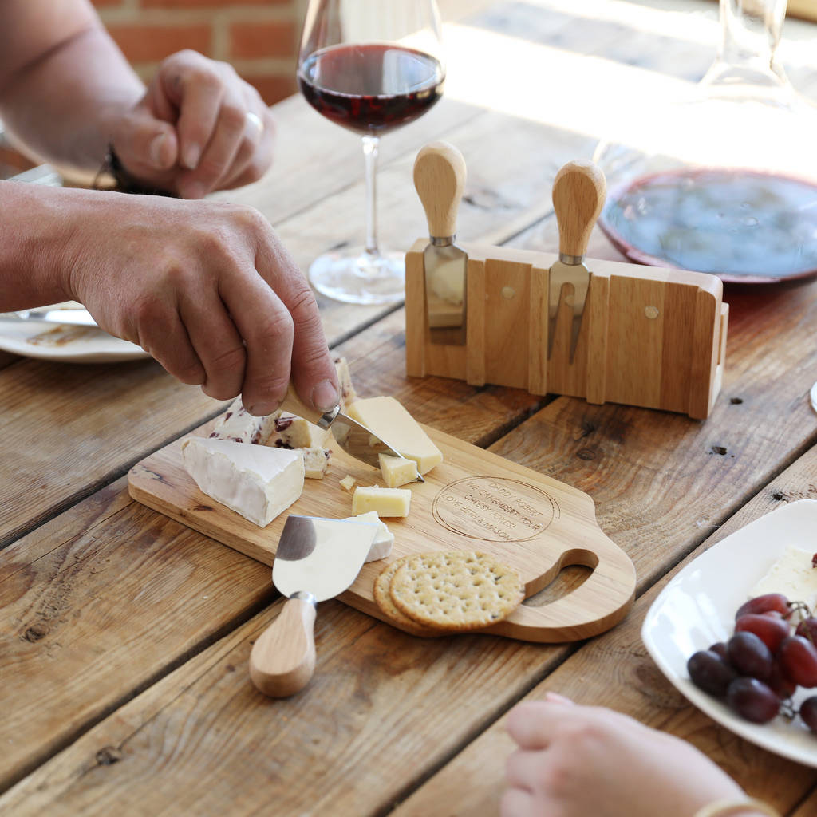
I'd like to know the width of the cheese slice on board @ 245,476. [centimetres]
3.5
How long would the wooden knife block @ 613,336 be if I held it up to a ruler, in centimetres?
17.7
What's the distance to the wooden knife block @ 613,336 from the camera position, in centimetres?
88.3
